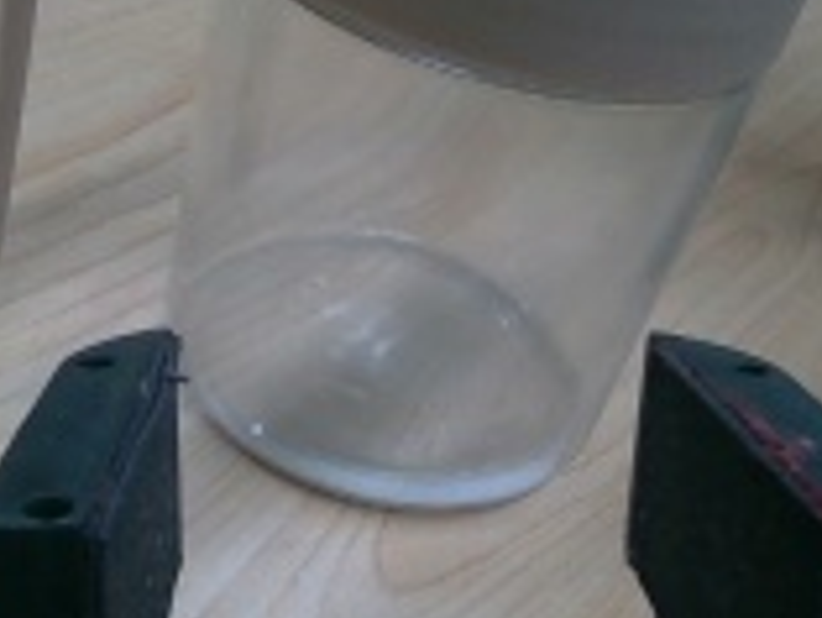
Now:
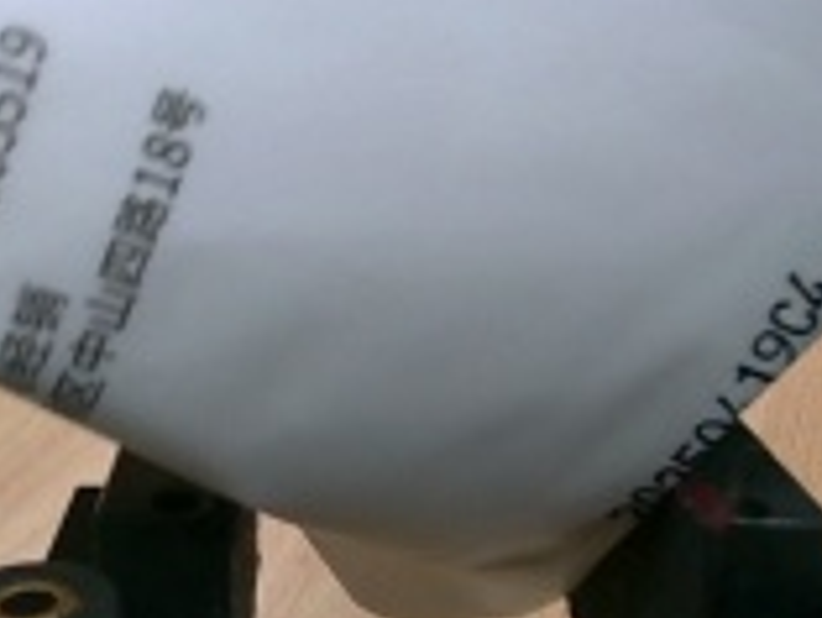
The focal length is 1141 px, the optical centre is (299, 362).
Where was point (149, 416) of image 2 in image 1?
moved
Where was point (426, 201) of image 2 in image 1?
out of view
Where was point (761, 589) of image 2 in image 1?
on the gripper
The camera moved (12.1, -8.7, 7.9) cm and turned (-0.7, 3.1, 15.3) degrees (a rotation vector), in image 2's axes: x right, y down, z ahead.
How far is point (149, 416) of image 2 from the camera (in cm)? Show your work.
In image 1: it moved, so can't triangulate
Estimated depth ≈ 5.5 cm
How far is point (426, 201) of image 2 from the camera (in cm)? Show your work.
In image 1: out of view, so can't triangulate
Estimated depth ≈ 5.3 cm
